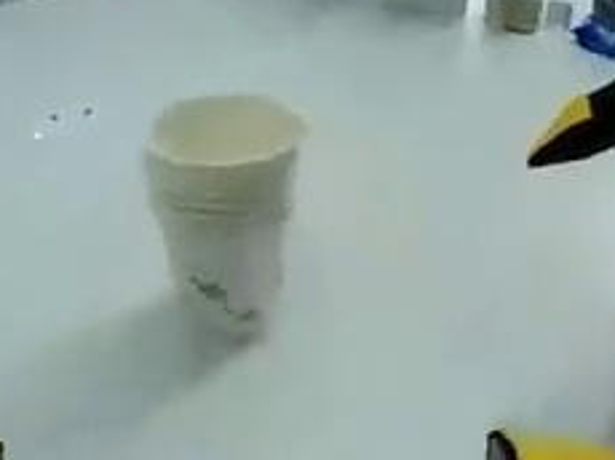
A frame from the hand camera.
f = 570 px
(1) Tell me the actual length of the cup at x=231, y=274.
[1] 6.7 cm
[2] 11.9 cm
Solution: [2] 11.9 cm
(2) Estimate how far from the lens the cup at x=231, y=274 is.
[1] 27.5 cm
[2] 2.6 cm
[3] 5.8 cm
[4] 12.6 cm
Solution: [1] 27.5 cm
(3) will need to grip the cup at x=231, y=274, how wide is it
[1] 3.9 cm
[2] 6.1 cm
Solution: [2] 6.1 cm
